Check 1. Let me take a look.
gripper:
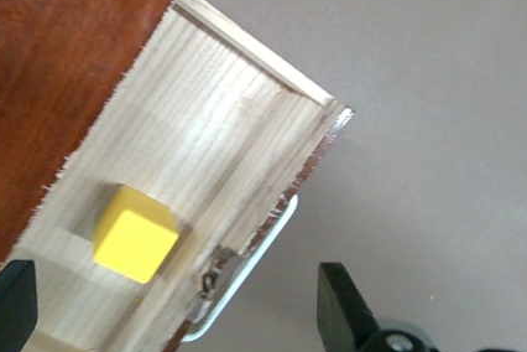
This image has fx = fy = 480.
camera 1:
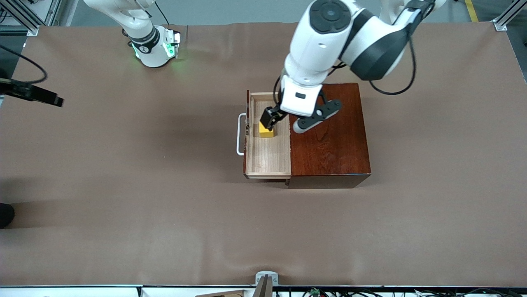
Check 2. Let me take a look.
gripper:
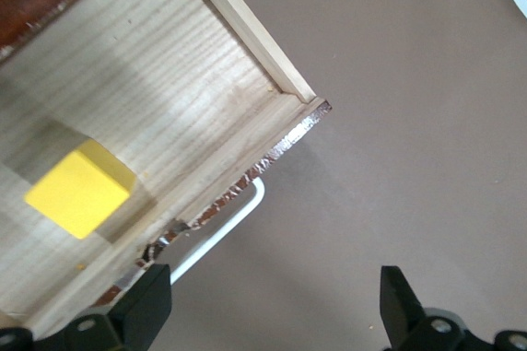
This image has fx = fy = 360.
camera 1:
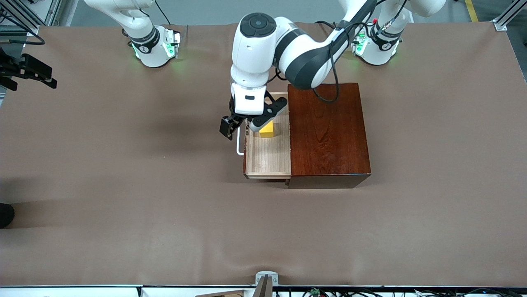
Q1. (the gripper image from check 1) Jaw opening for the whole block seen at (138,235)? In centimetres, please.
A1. 6.2 centimeters

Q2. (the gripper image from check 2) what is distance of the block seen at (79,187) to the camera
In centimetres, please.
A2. 24.9 centimeters

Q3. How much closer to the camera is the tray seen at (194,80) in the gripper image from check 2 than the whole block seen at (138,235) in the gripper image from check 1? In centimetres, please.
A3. 5.7 centimeters

